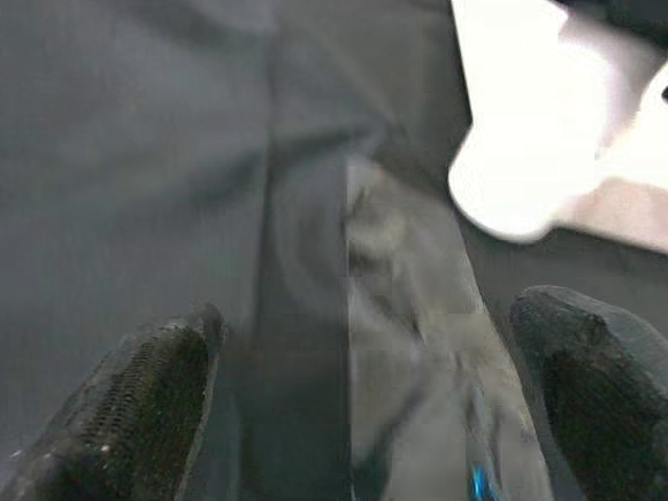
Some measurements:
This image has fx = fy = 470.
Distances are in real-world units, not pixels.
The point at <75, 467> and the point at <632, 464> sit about 7.5 cm from each other.
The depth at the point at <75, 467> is 5.8 cm.
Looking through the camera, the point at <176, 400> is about 8.0 cm away.
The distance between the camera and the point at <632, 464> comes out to 6.3 cm.
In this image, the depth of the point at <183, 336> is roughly 8.2 cm.
